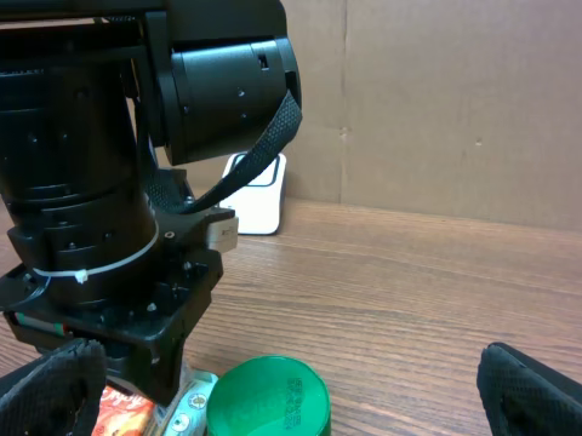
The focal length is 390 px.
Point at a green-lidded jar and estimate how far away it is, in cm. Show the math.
Pixel: (269, 400)
Opposite edges: (211, 396), (329, 396)
Apparent size = 329 - 211 = 118 px
Physical size ~ 6.3 cm
Depth = focal length * physical size / apparent size = 390 * 6.3 / 118 = 20.8 cm
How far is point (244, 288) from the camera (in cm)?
44.0
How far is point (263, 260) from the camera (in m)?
0.494
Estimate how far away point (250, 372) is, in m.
0.221
